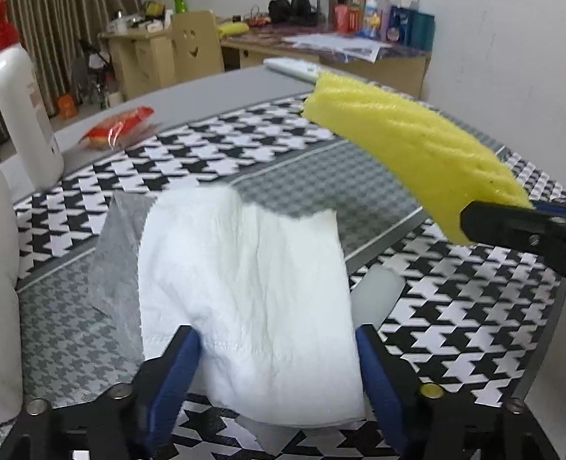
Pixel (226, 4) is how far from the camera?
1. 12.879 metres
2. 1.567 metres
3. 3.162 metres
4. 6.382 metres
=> 2.
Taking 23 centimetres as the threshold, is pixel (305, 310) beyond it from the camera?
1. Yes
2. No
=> 2.
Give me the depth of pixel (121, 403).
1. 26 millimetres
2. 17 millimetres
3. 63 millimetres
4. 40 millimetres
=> 3.
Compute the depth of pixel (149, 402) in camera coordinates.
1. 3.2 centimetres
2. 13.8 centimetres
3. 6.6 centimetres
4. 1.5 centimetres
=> 3.
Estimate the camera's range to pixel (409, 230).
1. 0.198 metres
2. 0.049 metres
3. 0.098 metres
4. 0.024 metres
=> 1.
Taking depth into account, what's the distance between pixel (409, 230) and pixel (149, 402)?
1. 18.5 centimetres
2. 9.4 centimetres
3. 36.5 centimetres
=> 1.
